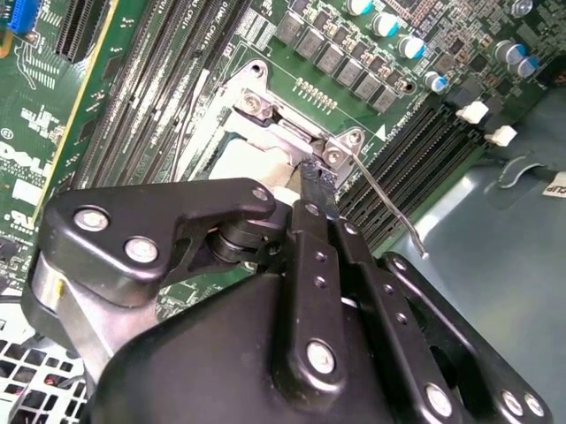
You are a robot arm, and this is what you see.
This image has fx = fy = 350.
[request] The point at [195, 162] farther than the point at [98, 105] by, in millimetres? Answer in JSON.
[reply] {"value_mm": 26}
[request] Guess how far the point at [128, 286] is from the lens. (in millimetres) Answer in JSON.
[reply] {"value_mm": 65}
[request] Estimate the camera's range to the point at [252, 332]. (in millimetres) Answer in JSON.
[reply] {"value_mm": 68}
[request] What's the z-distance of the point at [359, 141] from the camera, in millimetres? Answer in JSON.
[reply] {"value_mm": 170}
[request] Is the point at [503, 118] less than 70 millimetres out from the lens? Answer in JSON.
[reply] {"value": false}
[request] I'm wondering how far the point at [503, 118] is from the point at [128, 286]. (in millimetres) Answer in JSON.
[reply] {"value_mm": 180}
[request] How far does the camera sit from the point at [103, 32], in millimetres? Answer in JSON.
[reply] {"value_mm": 113}
